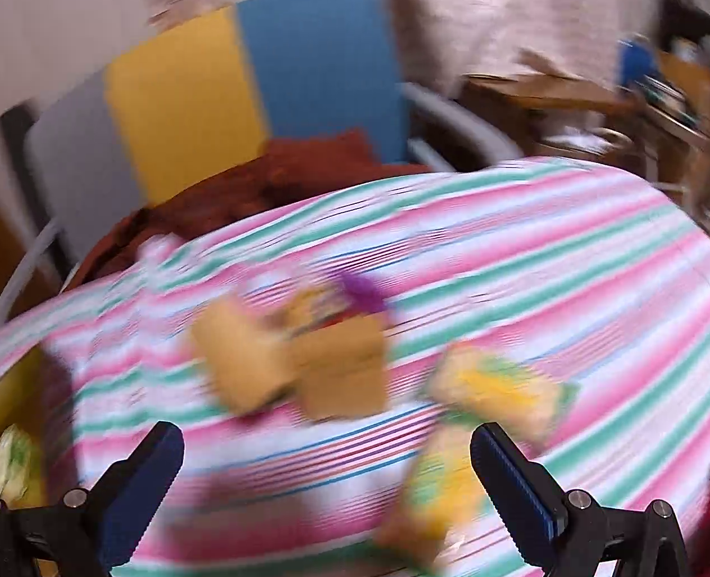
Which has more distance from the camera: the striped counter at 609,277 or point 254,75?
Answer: point 254,75
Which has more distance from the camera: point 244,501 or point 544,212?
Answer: point 544,212
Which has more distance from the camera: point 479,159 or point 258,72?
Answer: point 258,72
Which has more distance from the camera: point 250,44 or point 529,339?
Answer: point 250,44
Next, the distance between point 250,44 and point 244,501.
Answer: around 92.2 cm
